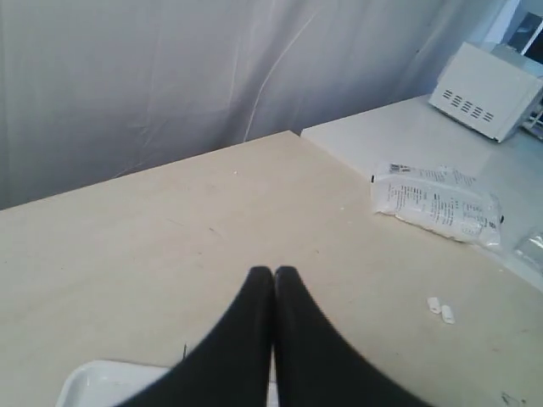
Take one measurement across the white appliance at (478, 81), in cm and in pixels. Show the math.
True span ≈ 32.8 cm
Opposite edges: (446, 64), (533, 111)
Span in pixels = √((533 − 446)² + (111 − 64)²) = 99 px
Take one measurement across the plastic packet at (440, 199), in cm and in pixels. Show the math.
True span ≈ 28.9 cm
Opposite edges: (372, 175), (503, 222)
Span in pixels = √((503 − 372)² + (222 − 175)²) = 139 px
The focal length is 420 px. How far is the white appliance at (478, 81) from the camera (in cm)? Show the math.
Distance = focal length × true span / span in pixels = 420 × 32.8 / 99 = 139.2 cm
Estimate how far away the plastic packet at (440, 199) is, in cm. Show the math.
Distance = focal length × true span / span in pixels = 420 × 28.9 / 139 = 87.3 cm
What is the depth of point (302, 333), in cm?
8.1
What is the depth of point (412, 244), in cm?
82.5
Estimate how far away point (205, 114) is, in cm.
93.5
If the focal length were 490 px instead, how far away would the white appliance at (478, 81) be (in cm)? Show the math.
Distance = focal length × true span / span in pixels = 490 × 32.8 / 99 = 162.3 cm
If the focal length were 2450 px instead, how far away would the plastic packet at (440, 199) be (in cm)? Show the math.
Distance = focal length × true span / span in pixels = 2450 × 28.9 / 139 = 509.4 cm
